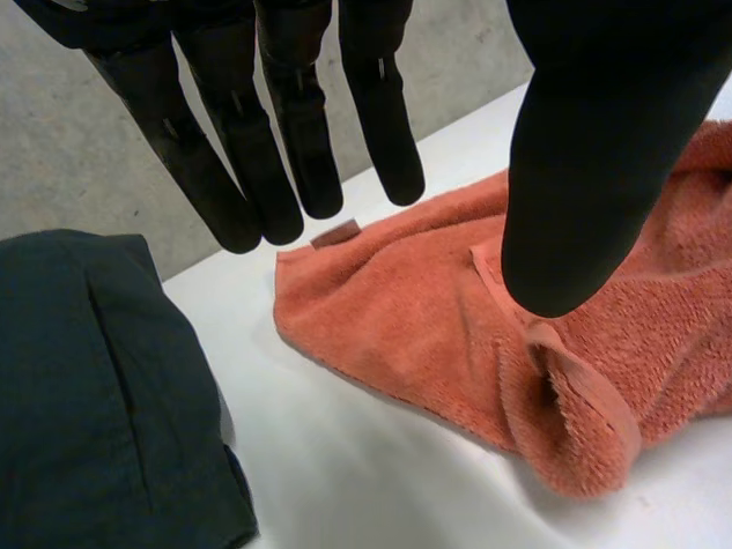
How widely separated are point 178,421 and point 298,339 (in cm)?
11.6

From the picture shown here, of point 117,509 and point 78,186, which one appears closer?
point 117,509

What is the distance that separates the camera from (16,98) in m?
0.527

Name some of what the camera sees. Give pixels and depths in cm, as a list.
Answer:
- dark garment (94, 392): 24.4 cm
- towel (423, 311): 31.2 cm

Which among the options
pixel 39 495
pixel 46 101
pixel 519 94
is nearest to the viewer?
pixel 39 495

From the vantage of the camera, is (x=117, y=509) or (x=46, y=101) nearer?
(x=117, y=509)

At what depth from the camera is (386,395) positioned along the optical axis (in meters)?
0.295

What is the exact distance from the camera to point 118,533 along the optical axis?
22.0cm

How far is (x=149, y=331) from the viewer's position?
0.938ft

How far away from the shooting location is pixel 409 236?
376mm

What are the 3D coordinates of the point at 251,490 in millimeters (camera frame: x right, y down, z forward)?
(-68, 128, 266)

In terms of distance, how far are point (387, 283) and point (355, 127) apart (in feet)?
1.443

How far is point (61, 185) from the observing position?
571 millimetres

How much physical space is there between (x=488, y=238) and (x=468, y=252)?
2.2 centimetres

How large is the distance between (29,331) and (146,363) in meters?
0.063

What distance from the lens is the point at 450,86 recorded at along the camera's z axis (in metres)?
0.769

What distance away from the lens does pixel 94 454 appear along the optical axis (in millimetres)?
230

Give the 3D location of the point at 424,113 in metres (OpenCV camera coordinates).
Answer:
(0.099, -0.269, 0.762)
